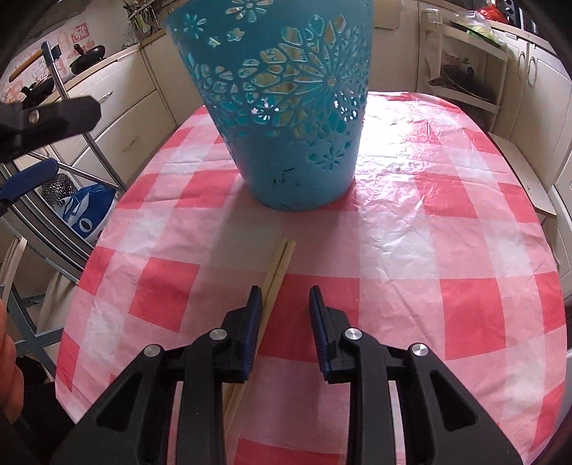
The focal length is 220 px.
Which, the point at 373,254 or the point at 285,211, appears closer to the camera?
the point at 373,254

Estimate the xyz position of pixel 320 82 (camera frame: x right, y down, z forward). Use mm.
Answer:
(16, -76, 86)

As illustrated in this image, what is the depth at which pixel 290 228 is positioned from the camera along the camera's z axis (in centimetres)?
16.4

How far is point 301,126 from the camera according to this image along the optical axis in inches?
4.25

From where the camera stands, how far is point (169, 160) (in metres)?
0.250

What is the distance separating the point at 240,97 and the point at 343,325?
119 mm

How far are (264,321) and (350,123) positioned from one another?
132 mm

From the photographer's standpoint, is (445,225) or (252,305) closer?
(252,305)

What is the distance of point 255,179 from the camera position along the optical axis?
0.507 feet

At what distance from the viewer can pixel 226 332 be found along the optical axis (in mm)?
79

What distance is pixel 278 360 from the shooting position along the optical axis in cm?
11.1

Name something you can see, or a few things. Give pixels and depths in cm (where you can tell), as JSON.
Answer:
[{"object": "low stool", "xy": [526, 175]}, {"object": "basket", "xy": [297, 107], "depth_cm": 9.7}]

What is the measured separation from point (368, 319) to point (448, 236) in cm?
9.2

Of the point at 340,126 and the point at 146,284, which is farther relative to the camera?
the point at 146,284

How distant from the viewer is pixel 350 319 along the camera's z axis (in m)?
0.119

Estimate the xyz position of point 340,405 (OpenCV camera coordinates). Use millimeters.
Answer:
(29, 89, 90)

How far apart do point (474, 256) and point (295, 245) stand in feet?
0.459

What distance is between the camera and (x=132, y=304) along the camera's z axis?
142 millimetres
